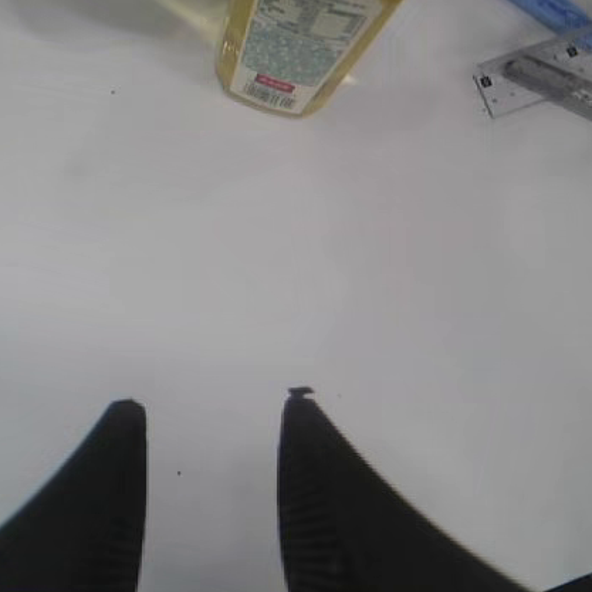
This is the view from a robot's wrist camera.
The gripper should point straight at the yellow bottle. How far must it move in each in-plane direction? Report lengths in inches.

It needs 1.4 in right and 2.7 in up.

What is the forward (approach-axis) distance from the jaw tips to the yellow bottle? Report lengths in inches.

That'd be 6.4 in.

